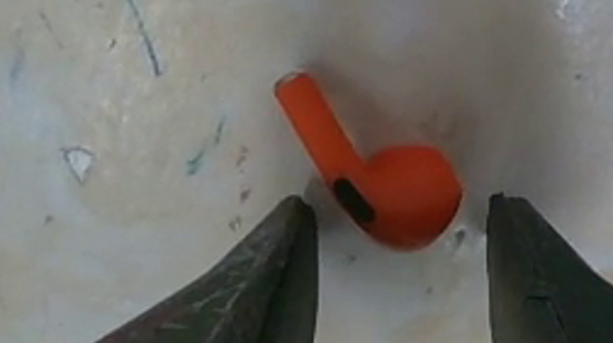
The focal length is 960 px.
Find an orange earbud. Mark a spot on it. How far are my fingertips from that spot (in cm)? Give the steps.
Where the fingertips would meet: at (406, 215), depth ~ 14.9 cm
Orange earbud: at (400, 193), depth ~ 14.3 cm
Forward = object depth - fingertip depth = 14.3 - 14.9 = -0.6 cm
Right of the fingertips ~ -0.1 cm
Down from the fingertips ~ -0.4 cm
Straight-line distance = sqrt(forward**2 + right**2 + down**2) = sqrt((-0.6)**2 + (-0.1)**2 + (-0.4)**2) = 0.7 cm
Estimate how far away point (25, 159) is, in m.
0.145
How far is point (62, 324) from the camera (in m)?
0.157
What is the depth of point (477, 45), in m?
0.142
